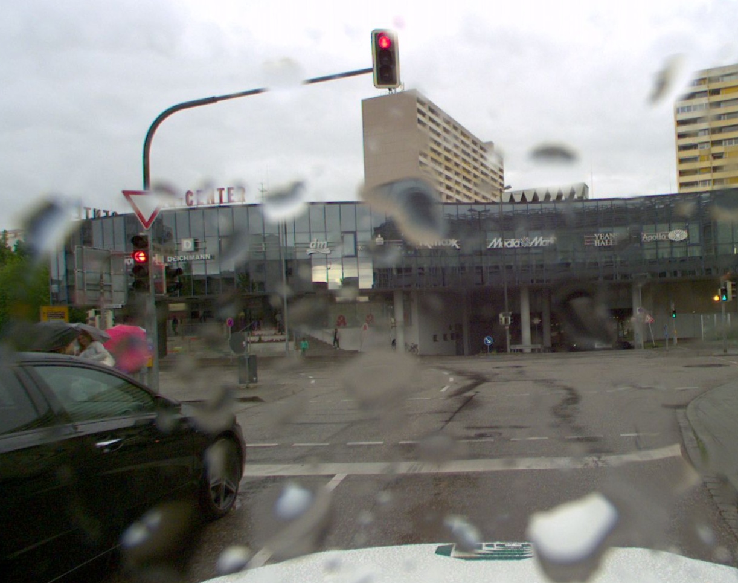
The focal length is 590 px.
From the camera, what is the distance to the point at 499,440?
22.5ft

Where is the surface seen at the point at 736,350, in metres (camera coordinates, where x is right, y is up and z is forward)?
(15.40, -2.41, 22.15)

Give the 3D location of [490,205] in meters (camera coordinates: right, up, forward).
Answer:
(10.49, 7.21, 48.83)

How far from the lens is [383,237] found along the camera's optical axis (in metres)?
48.1

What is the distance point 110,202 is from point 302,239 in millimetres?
36387

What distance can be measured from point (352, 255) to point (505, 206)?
1341 cm

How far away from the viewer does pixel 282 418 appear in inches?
383

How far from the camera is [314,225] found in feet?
158

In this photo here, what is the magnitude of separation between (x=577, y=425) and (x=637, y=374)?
28.0 feet

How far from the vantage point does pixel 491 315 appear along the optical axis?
71081mm

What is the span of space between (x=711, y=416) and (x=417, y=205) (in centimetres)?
4195

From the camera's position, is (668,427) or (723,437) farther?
(668,427)

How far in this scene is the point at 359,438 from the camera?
759cm

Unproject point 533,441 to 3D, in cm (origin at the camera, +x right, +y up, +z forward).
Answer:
(200, -178, 676)

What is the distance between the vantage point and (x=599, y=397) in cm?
1019

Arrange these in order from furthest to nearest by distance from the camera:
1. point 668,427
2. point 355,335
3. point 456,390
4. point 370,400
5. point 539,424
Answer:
1. point 355,335
2. point 456,390
3. point 370,400
4. point 539,424
5. point 668,427

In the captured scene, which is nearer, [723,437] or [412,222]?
[723,437]

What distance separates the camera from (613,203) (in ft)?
155

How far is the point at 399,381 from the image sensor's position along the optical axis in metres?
16.5

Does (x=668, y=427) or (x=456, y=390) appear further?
(x=456, y=390)

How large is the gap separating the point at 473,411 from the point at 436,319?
47410mm

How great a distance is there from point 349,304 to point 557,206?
1994 cm

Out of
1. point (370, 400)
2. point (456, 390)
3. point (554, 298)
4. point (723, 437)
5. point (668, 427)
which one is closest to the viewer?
point (723, 437)
